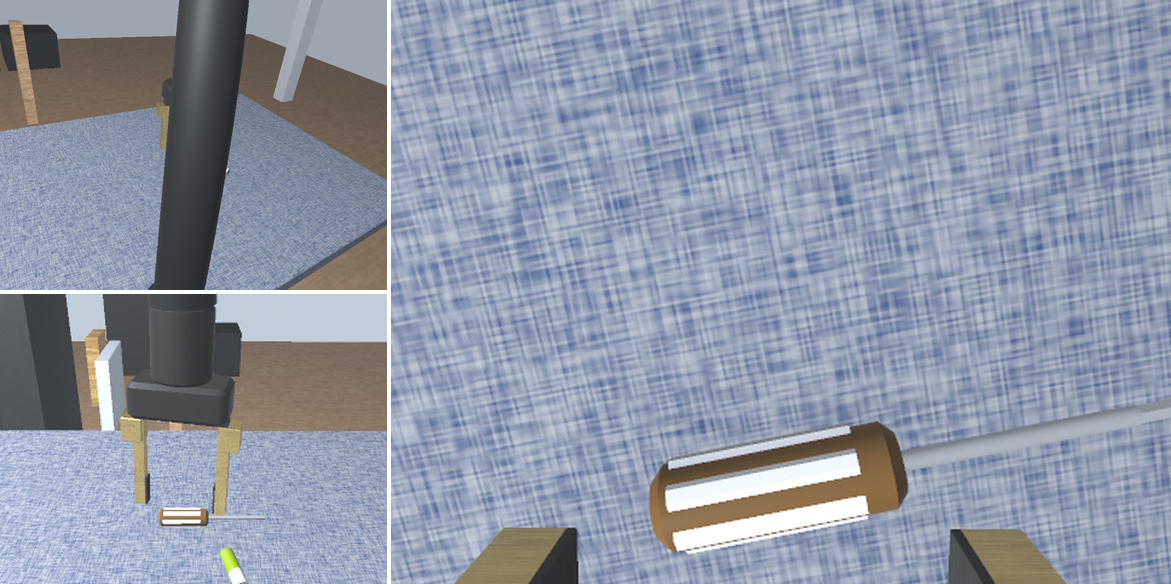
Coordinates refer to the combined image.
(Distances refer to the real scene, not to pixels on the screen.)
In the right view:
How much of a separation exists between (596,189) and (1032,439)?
11.6cm

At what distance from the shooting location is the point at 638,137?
5.26 inches

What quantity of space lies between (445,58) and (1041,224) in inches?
5.64

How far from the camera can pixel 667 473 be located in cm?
13.1

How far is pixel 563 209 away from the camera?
0.14 meters

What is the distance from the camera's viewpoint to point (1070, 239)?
138 millimetres

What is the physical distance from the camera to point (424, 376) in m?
0.14

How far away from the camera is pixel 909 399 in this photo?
0.14m

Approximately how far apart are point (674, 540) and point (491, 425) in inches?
2.22

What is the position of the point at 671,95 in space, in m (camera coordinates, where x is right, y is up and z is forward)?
(-0.025, 0.045, 0.132)

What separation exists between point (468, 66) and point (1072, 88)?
0.14 meters

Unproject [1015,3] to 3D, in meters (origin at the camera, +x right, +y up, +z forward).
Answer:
(0.053, 0.065, 0.130)

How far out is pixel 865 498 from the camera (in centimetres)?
12.5

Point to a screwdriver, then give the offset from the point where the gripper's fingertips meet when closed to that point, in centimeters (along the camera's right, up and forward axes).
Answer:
(827, 476), offset (1.3, 1.3, 0.8)

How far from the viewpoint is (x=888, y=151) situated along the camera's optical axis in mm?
134
